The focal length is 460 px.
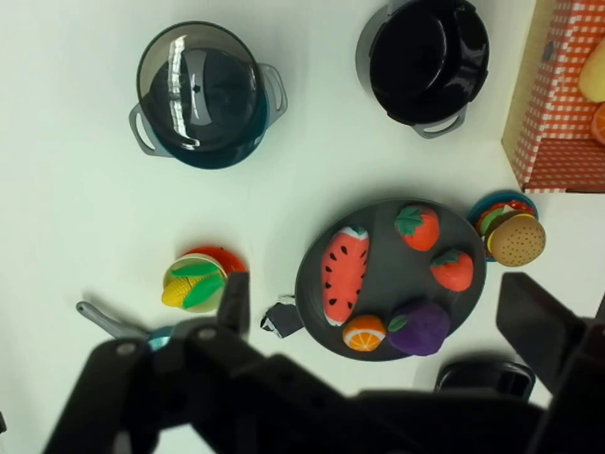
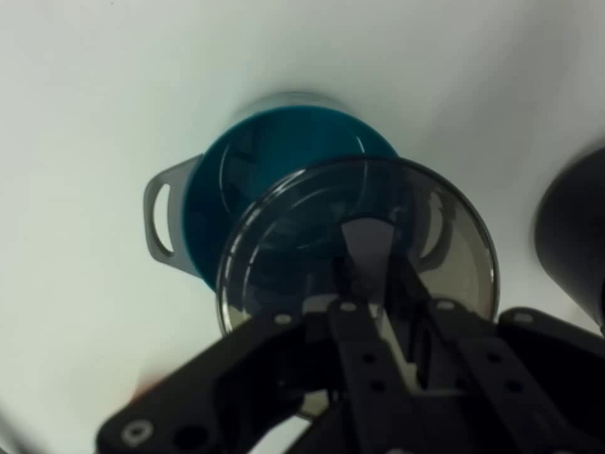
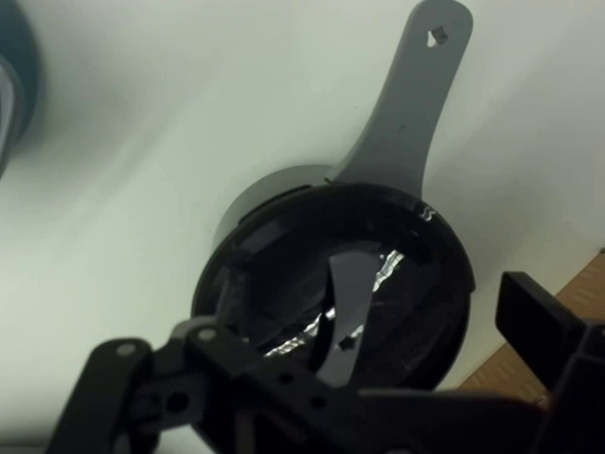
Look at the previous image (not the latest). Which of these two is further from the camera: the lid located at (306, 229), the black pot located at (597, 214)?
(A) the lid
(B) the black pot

(B)

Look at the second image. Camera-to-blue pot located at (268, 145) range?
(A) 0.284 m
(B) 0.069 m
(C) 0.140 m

(A)

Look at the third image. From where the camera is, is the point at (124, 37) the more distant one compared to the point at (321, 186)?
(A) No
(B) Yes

(B)

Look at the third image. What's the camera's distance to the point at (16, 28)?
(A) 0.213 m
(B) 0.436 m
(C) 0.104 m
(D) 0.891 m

(A)

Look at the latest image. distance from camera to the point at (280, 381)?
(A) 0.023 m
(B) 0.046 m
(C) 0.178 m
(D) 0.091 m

(D)

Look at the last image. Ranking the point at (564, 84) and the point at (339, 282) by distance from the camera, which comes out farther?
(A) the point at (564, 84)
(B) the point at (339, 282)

(A)

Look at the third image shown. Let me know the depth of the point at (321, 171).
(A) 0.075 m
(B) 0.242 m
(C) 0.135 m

(B)

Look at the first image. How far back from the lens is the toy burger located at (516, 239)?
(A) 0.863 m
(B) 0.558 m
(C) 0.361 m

(B)

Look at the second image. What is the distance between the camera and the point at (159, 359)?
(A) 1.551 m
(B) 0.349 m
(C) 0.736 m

(B)

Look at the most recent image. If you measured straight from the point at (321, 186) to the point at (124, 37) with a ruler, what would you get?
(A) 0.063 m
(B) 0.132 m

(B)

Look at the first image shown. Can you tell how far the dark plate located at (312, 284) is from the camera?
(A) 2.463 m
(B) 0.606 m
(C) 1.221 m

(B)

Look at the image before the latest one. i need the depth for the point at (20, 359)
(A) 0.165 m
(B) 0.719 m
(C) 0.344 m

(C)

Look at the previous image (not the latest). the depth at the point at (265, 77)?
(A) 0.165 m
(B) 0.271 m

(B)

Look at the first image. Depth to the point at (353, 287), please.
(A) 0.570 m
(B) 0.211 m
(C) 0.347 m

(A)

